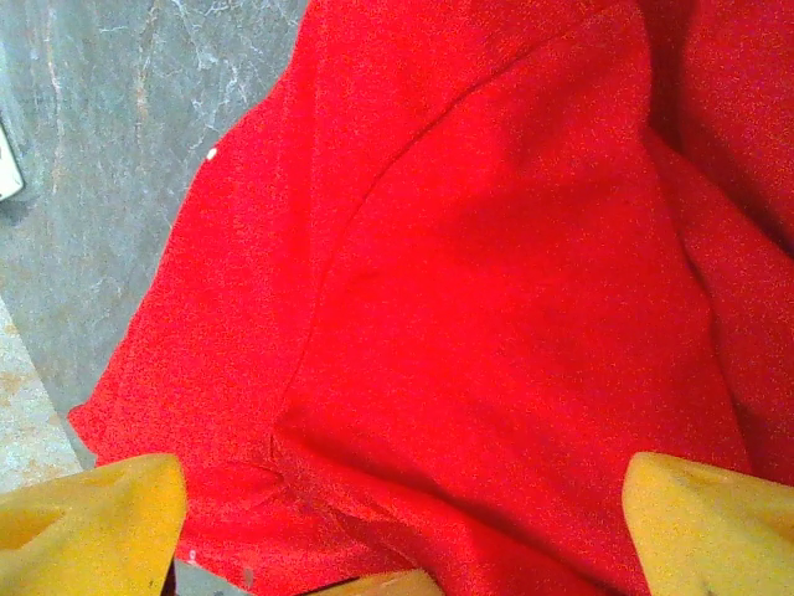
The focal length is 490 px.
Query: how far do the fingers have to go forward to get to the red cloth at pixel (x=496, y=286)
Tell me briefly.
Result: 4 cm more.
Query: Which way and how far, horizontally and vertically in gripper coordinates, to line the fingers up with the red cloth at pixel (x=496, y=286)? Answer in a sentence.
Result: It's 2 cm to the right and 2 cm up.
